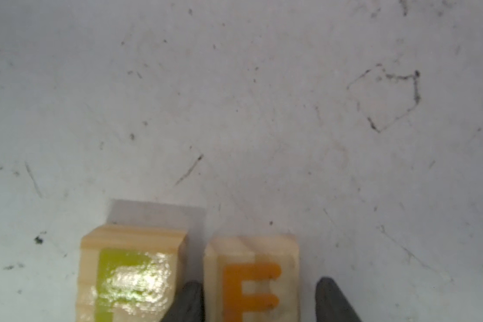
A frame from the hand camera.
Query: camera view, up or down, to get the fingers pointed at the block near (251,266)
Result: up
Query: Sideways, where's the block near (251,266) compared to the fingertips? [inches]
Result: 0.1 left
